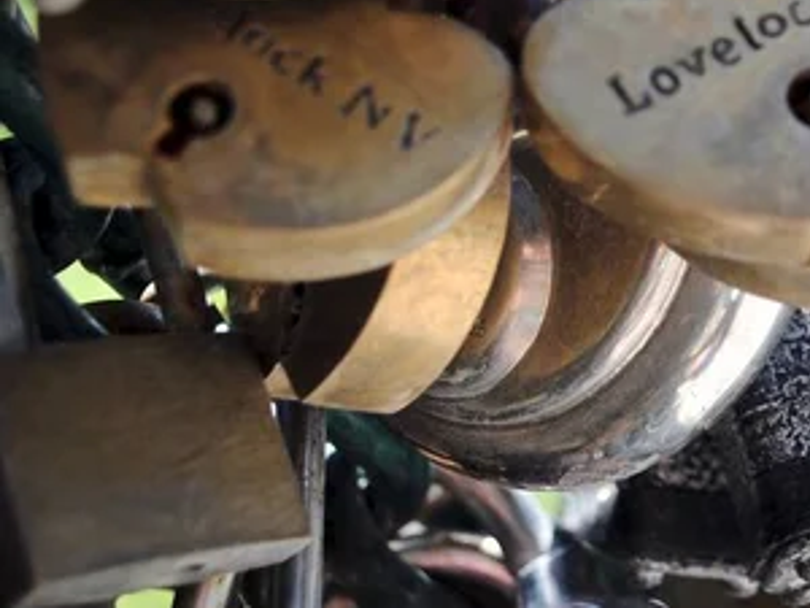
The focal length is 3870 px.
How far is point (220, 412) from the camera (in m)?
0.33
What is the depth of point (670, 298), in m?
0.35
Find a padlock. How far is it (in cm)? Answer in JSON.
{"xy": [762, 28], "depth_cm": 31.7}
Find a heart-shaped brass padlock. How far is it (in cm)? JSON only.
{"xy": [279, 125], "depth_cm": 30.5}
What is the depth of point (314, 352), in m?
0.34
